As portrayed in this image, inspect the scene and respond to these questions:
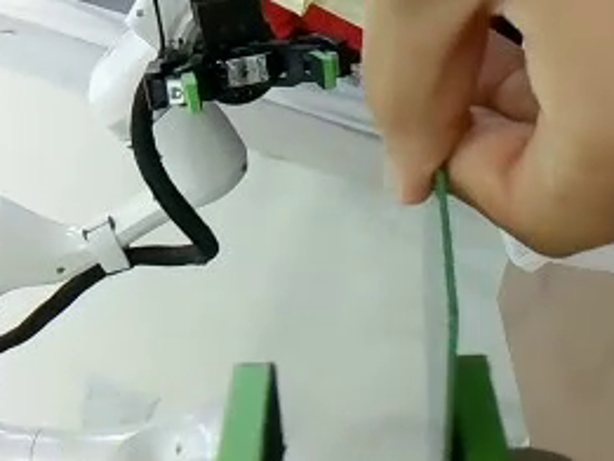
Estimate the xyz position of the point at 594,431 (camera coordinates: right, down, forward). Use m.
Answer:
(0.207, 0.149, 0.584)

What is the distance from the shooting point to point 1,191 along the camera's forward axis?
1.90 metres

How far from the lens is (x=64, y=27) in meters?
1.98

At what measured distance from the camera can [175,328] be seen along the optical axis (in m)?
2.10

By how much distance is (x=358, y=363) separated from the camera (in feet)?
6.96

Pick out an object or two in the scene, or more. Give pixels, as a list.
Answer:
- board (443, 281)

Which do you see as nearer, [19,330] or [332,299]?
[19,330]

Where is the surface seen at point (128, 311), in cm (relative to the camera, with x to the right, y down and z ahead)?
(-44.4, 20.4, 207.4)

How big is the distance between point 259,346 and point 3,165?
0.76m

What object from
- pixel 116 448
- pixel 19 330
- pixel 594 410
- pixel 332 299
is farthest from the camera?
pixel 332 299

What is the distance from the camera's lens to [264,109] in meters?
2.00

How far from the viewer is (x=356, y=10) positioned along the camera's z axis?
177.6cm

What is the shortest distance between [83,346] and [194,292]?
0.36 m

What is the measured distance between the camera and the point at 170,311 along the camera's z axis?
2.07 metres

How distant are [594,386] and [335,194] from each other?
50.70 inches

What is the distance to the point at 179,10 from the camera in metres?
0.67

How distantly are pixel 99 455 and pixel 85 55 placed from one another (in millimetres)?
1298

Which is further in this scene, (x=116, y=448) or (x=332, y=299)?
(x=332, y=299)
